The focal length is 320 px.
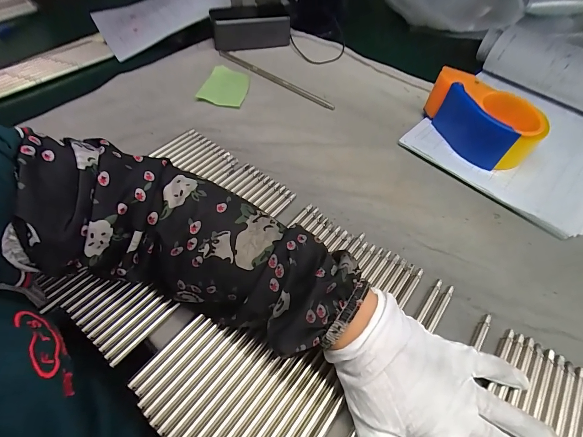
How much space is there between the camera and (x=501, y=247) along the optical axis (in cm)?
33.5

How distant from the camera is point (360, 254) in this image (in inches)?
12.44

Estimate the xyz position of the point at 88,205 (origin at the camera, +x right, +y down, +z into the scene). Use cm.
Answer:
(-12.2, -0.8, 19.2)

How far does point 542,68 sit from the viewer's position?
1.601 ft

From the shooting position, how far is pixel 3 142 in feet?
0.60

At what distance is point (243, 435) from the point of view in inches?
8.77

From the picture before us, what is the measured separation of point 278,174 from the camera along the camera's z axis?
0.38 m

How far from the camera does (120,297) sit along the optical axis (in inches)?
10.75

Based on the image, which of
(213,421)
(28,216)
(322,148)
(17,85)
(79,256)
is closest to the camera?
(28,216)

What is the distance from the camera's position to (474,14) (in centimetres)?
91.1

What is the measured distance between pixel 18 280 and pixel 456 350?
1.044 ft

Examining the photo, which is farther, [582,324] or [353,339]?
[582,324]

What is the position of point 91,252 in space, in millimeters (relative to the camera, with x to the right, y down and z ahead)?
(-129, 22, 206)

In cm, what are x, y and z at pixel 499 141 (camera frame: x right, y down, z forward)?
(24.3, -8.9, 37.1)

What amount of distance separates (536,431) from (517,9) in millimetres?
779

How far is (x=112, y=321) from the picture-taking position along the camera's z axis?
0.26 meters

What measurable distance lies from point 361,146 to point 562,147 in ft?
0.89

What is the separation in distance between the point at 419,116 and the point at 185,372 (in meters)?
0.44

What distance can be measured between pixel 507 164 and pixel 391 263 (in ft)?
0.69

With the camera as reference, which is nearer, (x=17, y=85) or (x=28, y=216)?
(x=28, y=216)

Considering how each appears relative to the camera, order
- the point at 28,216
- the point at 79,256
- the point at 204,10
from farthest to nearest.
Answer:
the point at 204,10
the point at 79,256
the point at 28,216

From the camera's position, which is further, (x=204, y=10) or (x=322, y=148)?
(x=204, y=10)

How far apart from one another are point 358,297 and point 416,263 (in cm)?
13.1
